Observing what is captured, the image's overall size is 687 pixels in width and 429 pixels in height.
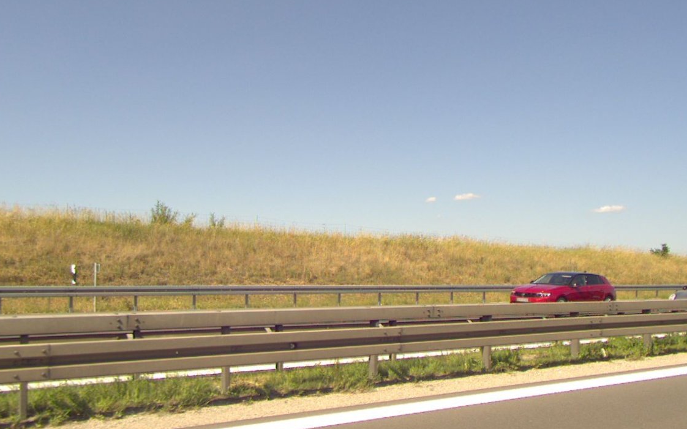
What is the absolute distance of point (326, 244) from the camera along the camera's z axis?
29.7 meters

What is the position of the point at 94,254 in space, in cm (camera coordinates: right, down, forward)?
(-948, 146, 2216)

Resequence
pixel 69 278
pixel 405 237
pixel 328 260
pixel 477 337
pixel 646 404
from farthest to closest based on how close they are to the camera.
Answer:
pixel 405 237
pixel 328 260
pixel 69 278
pixel 477 337
pixel 646 404

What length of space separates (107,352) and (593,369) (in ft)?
20.8

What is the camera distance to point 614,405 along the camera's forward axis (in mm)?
6438

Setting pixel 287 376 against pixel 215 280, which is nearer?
pixel 287 376

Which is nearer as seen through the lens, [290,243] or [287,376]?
[287,376]

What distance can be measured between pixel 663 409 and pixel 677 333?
6745mm

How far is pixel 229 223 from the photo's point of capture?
2858 cm

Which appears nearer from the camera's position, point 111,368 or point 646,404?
point 111,368

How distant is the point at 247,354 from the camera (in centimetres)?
608

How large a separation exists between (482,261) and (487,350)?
25783 mm

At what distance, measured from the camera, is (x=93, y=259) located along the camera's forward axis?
21.7 metres

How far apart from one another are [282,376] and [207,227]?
20983mm

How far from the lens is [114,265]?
71.7 ft

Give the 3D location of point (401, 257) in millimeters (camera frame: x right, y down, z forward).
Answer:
(2910, 2115, 30958)

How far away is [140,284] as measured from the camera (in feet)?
62.2

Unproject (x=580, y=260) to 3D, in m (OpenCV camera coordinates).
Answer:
(14.77, 2.86, 39.37)

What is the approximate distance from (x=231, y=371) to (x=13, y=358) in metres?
3.22

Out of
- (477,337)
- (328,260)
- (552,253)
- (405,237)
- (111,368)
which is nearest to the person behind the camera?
(111,368)

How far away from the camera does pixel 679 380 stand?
794 centimetres

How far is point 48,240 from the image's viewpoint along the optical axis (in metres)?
21.6

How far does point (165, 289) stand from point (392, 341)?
13758 millimetres
